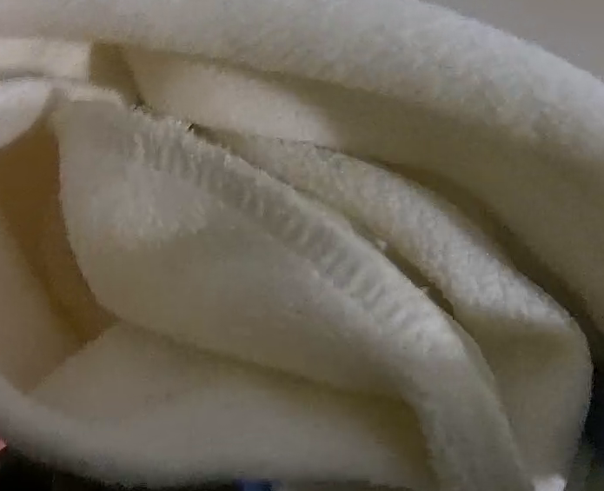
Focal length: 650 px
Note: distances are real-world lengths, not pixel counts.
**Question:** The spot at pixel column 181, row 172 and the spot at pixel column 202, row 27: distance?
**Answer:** 0.019 meters.

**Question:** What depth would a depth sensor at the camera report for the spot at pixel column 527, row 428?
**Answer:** 0.095 meters.

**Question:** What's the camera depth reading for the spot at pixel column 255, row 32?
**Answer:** 0.080 meters.

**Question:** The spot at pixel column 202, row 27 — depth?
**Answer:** 0.081 meters.

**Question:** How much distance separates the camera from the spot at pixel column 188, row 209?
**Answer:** 0.087 meters.

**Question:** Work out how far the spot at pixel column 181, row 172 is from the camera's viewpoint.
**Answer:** 0.086 meters.

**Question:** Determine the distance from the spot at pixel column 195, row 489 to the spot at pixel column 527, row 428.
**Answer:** 0.052 meters.

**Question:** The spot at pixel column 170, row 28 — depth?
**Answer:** 0.082 meters.

